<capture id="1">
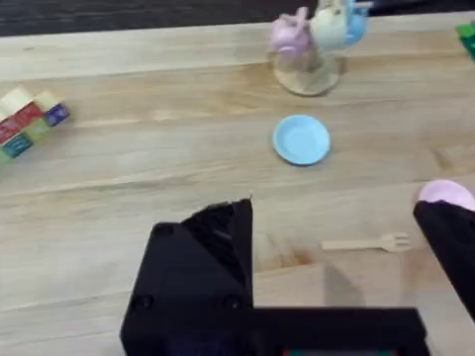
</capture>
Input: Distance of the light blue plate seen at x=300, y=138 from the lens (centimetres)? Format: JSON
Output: {"estimate_cm": 50.7}
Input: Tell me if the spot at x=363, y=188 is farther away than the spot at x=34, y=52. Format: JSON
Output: {"estimate": false}
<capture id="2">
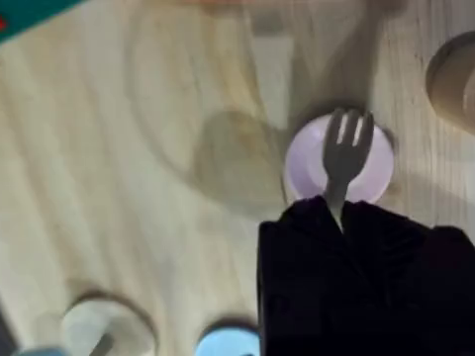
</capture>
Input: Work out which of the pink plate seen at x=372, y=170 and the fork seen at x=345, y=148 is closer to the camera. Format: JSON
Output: {"estimate": "fork"}
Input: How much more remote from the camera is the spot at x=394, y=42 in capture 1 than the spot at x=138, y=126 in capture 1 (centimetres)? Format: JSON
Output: {"estimate_cm": 8.4}
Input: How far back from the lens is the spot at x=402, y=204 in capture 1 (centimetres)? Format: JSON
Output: {"estimate_cm": 47.3}
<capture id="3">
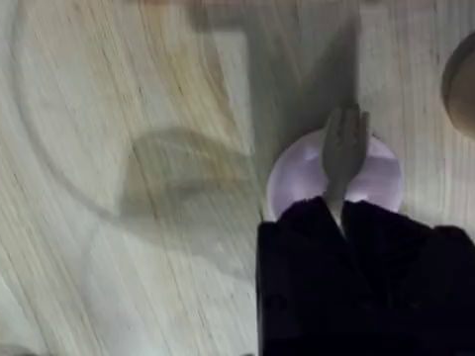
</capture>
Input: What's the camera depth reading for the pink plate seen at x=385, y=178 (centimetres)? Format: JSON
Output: {"estimate_cm": 20.7}
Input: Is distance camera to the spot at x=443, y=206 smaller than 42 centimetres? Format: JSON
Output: {"estimate": true}
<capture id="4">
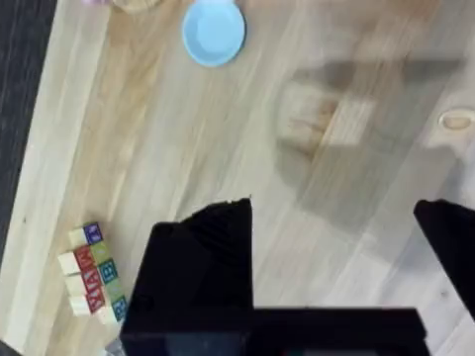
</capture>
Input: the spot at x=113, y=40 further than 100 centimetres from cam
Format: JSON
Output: {"estimate": false}
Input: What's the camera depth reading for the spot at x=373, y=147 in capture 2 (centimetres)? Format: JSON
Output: {"estimate_cm": 26.2}
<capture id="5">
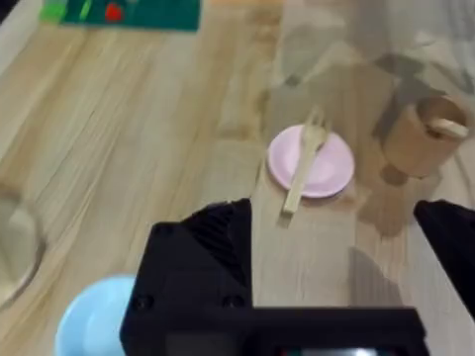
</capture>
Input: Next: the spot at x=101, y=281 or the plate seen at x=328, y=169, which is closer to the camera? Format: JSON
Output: {"estimate": "spot at x=101, y=281"}
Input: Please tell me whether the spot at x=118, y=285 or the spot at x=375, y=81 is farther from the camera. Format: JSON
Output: {"estimate": "spot at x=375, y=81"}
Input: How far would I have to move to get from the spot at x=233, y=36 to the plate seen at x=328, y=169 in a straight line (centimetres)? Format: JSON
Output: {"estimate_cm": 20.7}
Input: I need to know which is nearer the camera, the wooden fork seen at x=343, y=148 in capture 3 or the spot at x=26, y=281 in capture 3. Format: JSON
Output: {"estimate": "wooden fork seen at x=343, y=148 in capture 3"}
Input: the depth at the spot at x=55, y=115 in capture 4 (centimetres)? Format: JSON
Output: {"estimate_cm": 54.4}
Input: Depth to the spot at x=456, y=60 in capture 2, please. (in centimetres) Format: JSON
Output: {"estimate_cm": 22.3}
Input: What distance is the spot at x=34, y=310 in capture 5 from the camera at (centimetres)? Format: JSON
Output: {"estimate_cm": 26.9}
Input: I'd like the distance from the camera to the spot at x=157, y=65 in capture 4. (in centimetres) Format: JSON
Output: {"estimate_cm": 47.3}
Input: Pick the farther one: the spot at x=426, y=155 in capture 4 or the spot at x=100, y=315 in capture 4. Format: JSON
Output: {"estimate": "spot at x=100, y=315 in capture 4"}
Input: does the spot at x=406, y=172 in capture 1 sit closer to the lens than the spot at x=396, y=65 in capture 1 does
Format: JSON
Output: {"estimate": true}
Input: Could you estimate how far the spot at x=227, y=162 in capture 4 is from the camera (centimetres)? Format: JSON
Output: {"estimate_cm": 46.3}
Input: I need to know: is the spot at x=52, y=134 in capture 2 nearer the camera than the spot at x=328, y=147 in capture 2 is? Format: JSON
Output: {"estimate": false}
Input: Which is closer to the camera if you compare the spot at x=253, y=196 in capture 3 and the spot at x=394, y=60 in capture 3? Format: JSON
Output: {"estimate": "spot at x=394, y=60 in capture 3"}
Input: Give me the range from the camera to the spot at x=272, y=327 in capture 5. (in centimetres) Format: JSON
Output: {"estimate_cm": 8.9}
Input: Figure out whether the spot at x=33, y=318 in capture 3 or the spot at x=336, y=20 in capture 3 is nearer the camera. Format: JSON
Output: {"estimate": "spot at x=336, y=20 in capture 3"}
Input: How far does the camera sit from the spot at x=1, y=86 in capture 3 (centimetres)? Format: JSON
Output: {"estimate_cm": 20.8}
